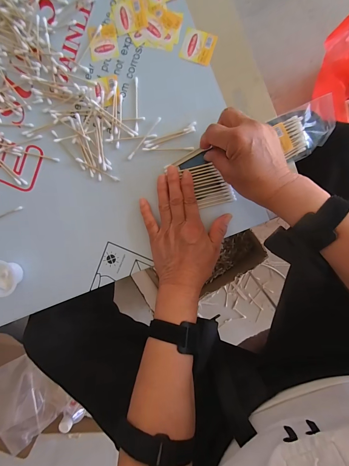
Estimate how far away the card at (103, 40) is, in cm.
34.0
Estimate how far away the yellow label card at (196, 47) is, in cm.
33.2
